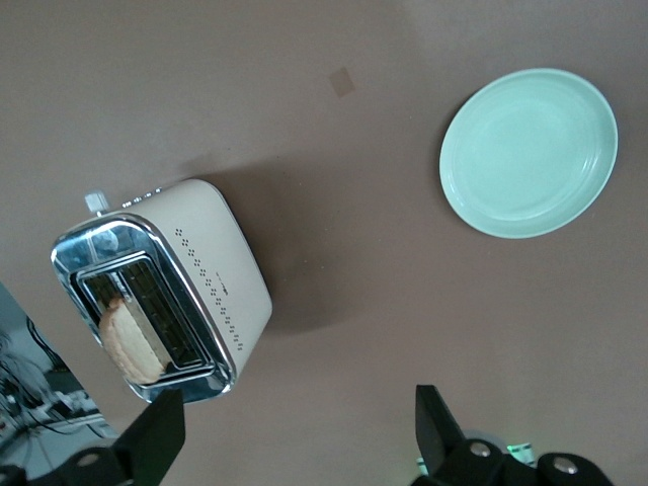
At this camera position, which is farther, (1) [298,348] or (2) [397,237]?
(1) [298,348]

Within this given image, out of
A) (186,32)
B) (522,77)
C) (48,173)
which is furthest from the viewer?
(48,173)

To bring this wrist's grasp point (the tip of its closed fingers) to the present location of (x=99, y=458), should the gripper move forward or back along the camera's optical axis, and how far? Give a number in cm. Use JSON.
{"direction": "back", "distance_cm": 6.0}

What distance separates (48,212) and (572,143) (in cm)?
75.7

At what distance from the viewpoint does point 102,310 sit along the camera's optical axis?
452 millimetres

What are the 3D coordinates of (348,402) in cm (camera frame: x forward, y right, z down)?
(68.0, 3.7, 27.0)

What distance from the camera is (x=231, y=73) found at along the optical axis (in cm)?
50.0

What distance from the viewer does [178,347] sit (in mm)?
472

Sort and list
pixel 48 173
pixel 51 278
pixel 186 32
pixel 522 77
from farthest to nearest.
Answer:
1. pixel 51 278
2. pixel 48 173
3. pixel 186 32
4. pixel 522 77

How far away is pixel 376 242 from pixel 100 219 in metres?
0.34

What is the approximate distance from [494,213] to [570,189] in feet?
0.30

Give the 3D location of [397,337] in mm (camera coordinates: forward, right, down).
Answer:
(614, 110, 141)

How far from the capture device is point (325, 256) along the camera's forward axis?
0.58 m

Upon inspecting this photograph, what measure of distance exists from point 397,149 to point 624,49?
0.26 meters

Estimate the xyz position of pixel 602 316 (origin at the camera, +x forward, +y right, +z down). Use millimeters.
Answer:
(549, 389, 98)

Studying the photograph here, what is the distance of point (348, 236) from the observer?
1.840 ft

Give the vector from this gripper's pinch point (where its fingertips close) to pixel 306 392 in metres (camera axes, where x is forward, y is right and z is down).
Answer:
(0.521, -0.026, 0.192)

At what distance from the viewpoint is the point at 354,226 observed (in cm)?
55.4

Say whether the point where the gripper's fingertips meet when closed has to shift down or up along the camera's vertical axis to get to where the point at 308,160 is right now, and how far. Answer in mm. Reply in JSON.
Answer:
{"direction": "up", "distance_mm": 179}

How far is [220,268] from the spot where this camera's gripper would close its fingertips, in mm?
341

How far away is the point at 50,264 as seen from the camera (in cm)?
65.9

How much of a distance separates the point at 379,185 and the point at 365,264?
0.390ft

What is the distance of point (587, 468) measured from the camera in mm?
93

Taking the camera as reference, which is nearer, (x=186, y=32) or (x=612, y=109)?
(x=612, y=109)

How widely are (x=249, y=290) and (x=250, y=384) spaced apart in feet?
0.81

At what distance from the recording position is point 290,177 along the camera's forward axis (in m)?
0.54

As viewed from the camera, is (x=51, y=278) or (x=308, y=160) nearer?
(x=308, y=160)
